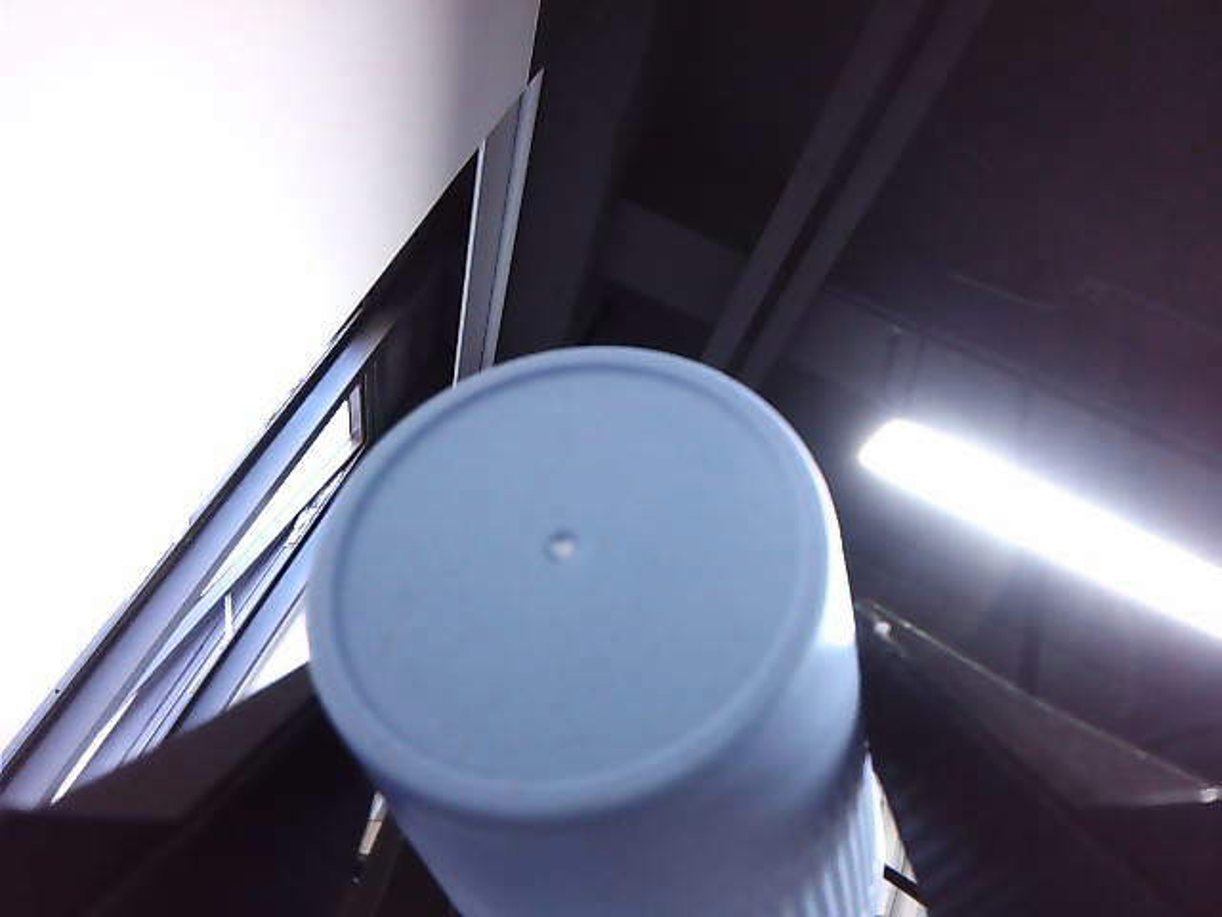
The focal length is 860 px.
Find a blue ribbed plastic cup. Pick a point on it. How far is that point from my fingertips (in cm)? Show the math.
Where the fingertips would meet: pixel (624, 635), depth ≈ 13.3 cm
Blue ribbed plastic cup: pixel (583, 663), depth ≈ 8.6 cm
Ahead = object depth - fingertip depth = 8.6 - 13.3 = -4.7 cm
Right of the fingertips ≈ -0.4 cm
Down from the fingertips ≈ -0.7 cm
Distance = sqrt(ahead^2 + right^2 + down^2) = sqrt((-4.7)^2 + (-0.4)^2 + (-0.7)^2) = 4.8 cm
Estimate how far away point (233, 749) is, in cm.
8.9
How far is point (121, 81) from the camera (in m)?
0.975
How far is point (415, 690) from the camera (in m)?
0.086
